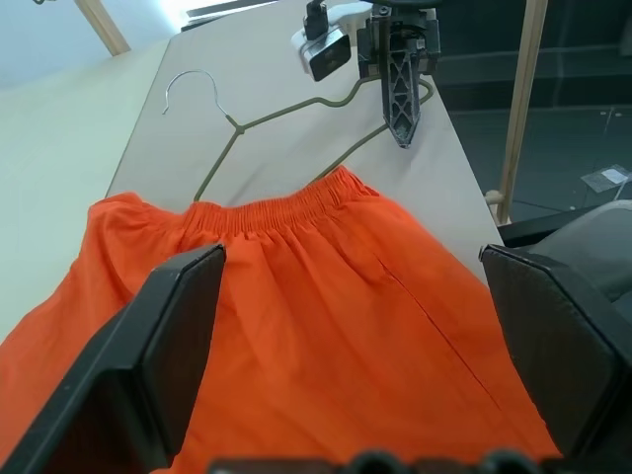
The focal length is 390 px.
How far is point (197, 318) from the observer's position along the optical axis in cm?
8.2

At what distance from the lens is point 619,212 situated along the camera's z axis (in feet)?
1.23

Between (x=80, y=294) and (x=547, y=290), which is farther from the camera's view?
(x=80, y=294)

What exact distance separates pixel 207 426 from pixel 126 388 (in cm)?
19.8

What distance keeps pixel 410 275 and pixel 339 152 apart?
0.556 feet

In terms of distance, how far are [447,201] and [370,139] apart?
0.357ft

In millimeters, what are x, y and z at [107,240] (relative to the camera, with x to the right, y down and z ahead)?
(-159, 3, 299)

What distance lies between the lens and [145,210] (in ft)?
1.06

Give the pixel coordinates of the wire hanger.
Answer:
[277, 113]

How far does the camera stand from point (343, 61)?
32.1 centimetres

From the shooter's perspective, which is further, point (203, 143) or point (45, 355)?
point (203, 143)

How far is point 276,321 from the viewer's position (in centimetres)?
25.2

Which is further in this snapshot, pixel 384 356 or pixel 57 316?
pixel 57 316

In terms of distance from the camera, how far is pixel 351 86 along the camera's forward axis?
44.1 cm

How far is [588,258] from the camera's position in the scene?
15.44 inches

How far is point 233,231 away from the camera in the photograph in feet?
1.00

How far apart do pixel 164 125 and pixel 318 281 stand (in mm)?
358

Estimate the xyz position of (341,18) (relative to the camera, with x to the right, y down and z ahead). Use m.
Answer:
(0.021, -0.170, 0.303)
